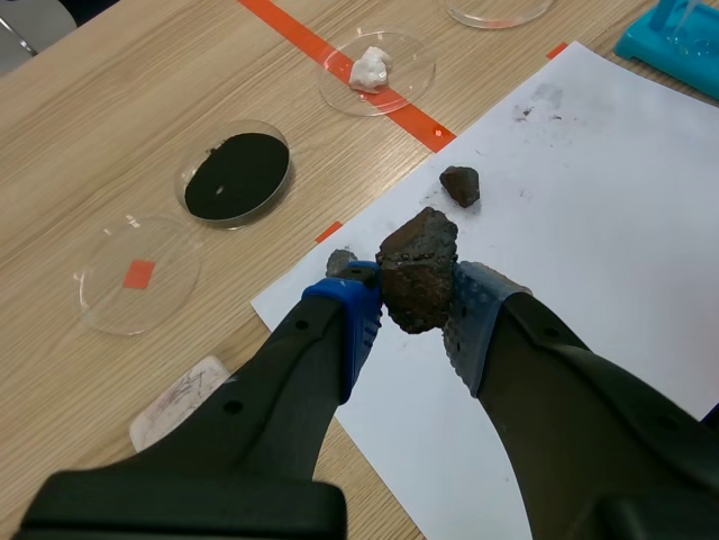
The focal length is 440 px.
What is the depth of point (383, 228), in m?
0.28
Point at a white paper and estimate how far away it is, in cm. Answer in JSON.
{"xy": [595, 160], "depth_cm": 27.9}
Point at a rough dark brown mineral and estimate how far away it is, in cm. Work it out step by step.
Location: (418, 255)
Edges: (412, 333), (418, 214)
Size in the image = √((418 − 412)² + (333 − 214)²) = 119 px
Actual size ≈ 4.0 cm
Depth = focal length × actual size ÷ size in the image = 440 × 4.0 ÷ 119 = 14.8 cm
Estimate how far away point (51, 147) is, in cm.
37.5
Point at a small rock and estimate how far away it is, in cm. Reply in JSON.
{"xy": [335, 259], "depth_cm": 26.0}
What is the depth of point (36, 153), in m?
0.38
